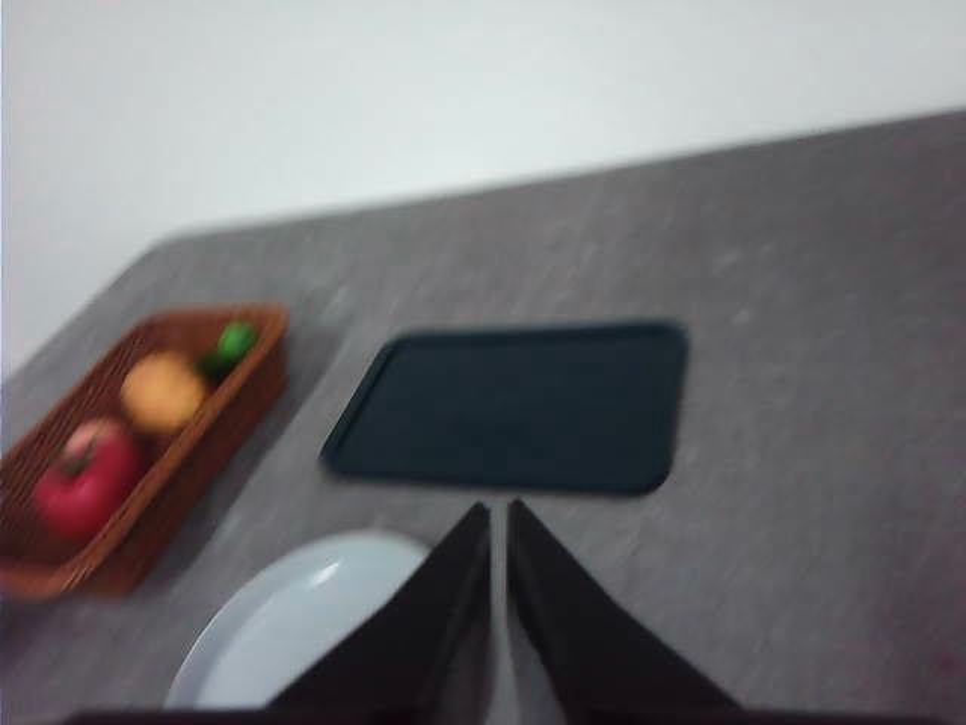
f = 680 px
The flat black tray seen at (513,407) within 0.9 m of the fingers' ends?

yes

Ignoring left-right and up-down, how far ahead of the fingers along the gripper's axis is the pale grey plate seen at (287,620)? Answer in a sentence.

The fingertips would draw level with the pale grey plate after a forward move of 0.238 m.

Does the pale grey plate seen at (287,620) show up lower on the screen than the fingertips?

Yes.

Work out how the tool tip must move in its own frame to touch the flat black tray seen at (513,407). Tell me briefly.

It's 0.014 m right, 0.143 m down and 0.355 m forward.

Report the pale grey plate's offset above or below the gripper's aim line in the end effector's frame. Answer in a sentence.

The gripper-frame vertical offset from the gripper line to the pale grey plate comes out to 0.236 m down.

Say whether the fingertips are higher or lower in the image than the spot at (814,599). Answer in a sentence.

The fingertips are higher in the image.

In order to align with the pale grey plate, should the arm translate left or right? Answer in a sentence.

The lateral correction needed for the pale grey plate is to the left.

